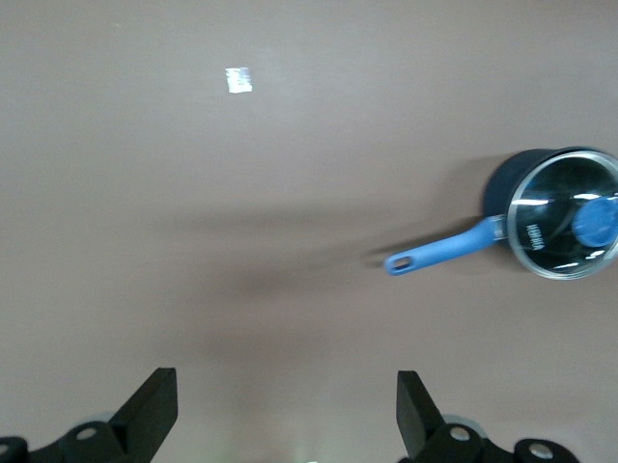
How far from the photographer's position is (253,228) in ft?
1.80

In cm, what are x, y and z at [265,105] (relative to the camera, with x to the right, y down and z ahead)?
(-6.4, -17.7, 50.6)

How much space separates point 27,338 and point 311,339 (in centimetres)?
43.8

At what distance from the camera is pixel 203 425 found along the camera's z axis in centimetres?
63.4

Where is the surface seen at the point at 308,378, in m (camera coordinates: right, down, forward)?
(-0.006, 0.239, 0.623)

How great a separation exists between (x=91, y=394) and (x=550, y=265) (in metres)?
0.72

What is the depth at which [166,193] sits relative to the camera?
52.7 cm

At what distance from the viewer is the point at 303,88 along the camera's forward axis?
504 mm

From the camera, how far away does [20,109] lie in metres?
0.49

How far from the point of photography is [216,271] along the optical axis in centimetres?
56.3

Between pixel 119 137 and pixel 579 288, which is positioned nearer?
pixel 119 137

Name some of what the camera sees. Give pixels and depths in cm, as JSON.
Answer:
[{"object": "pot", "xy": [560, 212], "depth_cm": 49.6}]

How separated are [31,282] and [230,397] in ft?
1.16

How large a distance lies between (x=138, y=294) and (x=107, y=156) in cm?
20.6

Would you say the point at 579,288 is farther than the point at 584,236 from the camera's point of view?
Yes

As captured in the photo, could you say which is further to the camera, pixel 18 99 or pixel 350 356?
pixel 350 356

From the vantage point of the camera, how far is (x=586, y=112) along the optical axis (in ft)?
1.77

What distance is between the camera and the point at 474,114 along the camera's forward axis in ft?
1.74
